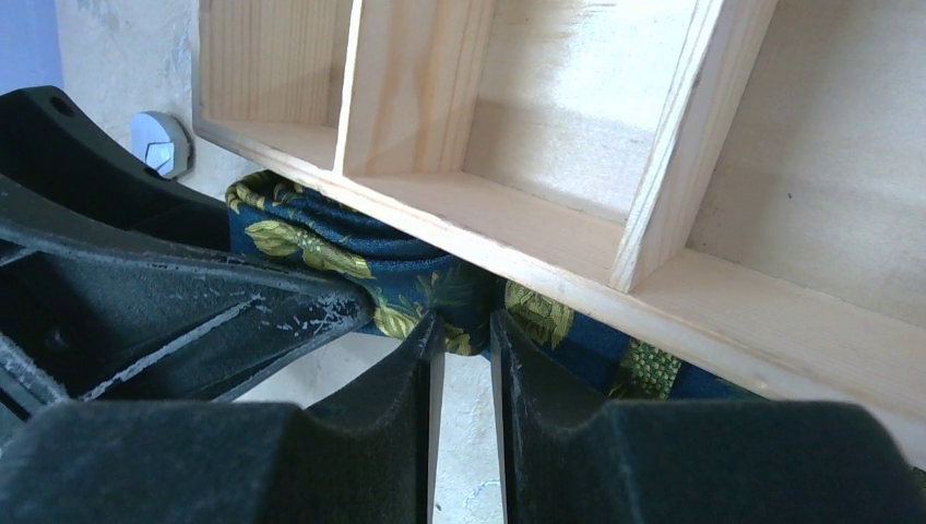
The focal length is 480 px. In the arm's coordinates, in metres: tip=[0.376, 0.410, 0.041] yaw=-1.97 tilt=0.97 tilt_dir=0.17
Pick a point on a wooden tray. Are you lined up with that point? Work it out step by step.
Wooden tray: pixel (535, 128)
Going straight down, the gripper lands at: (466, 318)
Error right in the picture ≈ 0.016 m
Error up in the picture ≈ 0.058 m
Picture right, in the arm's axes = (cos(yaw), sin(yaw)) = (cos(-1.97), sin(-1.97)) = (-0.389, -0.921)
Picture up, in the arm's axes = (-sin(yaw), cos(yaw)) = (0.921, -0.389)
Move = error right · picture right + error up · picture up = 0.016 · (-0.389, -0.921) + 0.058 · (0.921, -0.389) = (0.047, -0.037) m
Target = tip + move = (0.376, 0.410) + (0.047, -0.037) = (0.423, 0.373) m
Length of the move = √(0.047² + (-0.037)²) = 0.060 m
Lined up (within 0.02 m)? 0.060 ≥ 0.02, so no
